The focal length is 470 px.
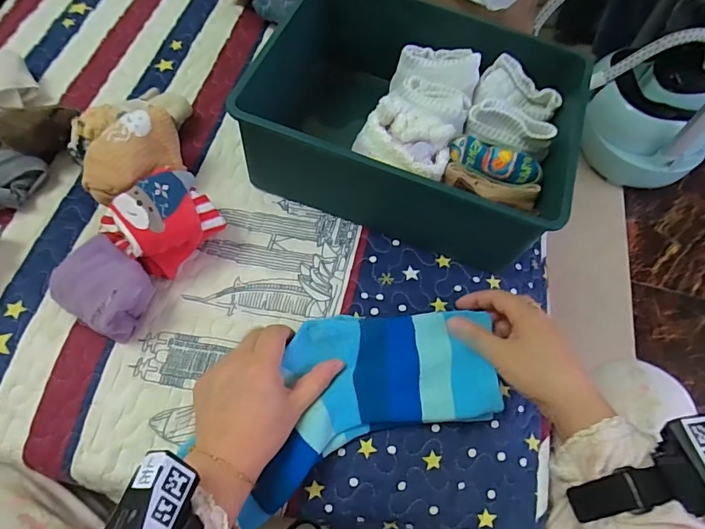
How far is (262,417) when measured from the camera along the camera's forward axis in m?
0.35

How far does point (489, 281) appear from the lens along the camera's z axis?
0.48 metres

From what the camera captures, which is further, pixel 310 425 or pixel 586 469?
pixel 310 425

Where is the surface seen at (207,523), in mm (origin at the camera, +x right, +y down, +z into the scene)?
(-91, 163, 296)

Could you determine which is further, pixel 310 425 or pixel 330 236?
pixel 330 236

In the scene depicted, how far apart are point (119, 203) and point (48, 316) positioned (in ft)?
0.40

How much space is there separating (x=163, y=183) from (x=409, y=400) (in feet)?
0.93

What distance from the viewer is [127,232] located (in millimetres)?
389

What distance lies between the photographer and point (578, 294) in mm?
975

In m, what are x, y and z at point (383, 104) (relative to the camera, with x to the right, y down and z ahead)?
(0.031, -0.156, 0.457)

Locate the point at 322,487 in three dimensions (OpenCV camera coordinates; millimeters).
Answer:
(-25, 186, 392)

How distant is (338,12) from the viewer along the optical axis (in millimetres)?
531

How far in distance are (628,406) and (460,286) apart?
0.602 ft

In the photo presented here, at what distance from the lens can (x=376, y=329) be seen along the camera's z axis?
417 millimetres

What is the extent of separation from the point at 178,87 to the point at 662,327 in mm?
987

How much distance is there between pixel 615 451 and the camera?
1.019 ft

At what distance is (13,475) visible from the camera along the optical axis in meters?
0.42

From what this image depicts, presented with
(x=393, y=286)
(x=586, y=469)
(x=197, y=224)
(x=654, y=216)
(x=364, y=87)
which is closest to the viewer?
(x=586, y=469)

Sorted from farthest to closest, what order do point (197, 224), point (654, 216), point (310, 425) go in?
point (654, 216), point (197, 224), point (310, 425)

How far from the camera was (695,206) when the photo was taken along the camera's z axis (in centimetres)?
113.6

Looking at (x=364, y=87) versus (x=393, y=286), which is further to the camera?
(x=364, y=87)

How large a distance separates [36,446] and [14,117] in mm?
302

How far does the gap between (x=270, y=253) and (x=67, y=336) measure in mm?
192
